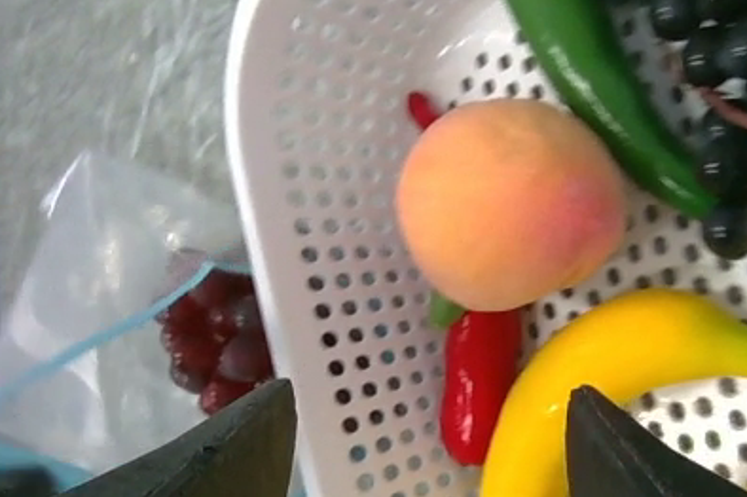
The peach measures 71 millimetres across.
